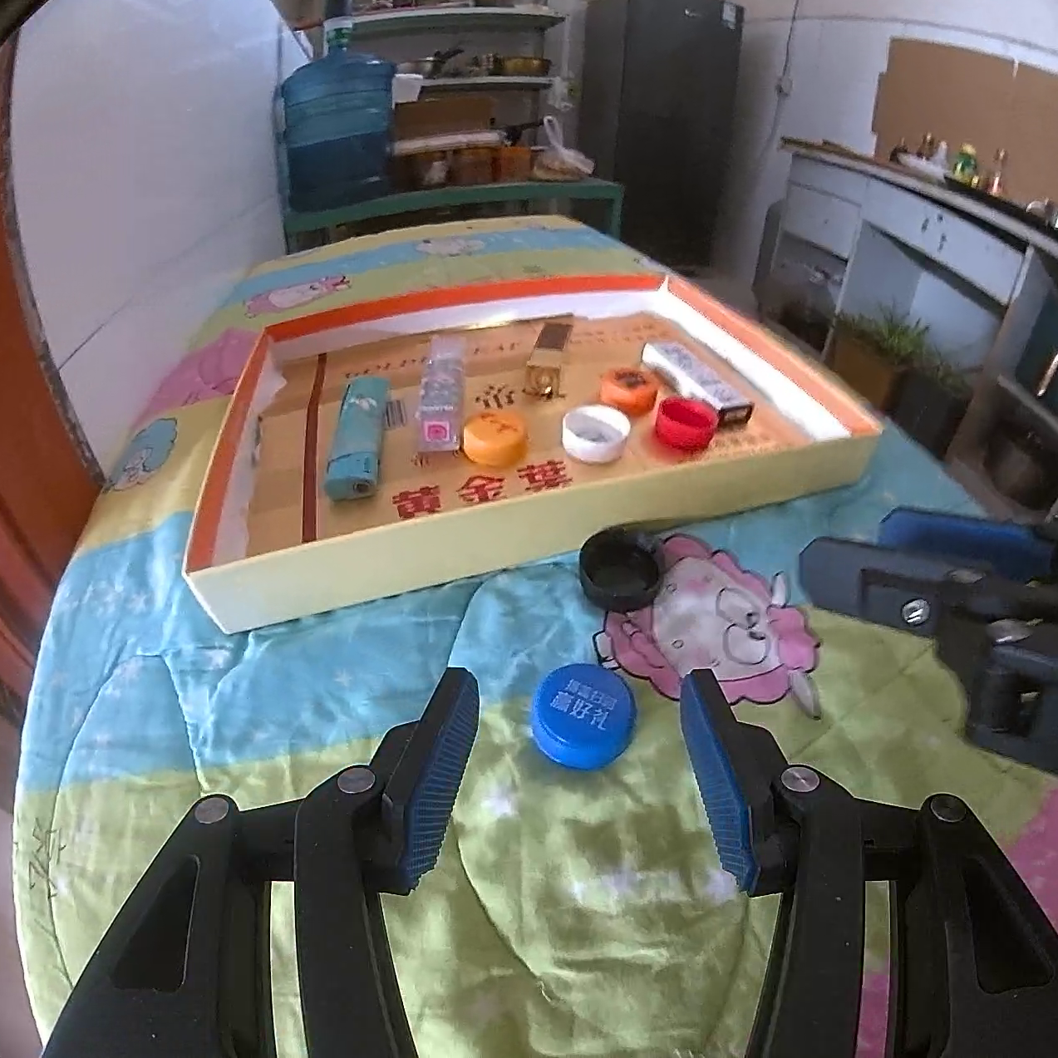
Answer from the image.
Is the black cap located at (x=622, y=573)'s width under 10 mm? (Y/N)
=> N
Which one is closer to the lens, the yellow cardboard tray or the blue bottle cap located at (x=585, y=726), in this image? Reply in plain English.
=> Looks like the blue bottle cap.
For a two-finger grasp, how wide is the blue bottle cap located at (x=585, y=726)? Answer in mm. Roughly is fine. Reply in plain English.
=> It's about 29 mm across.
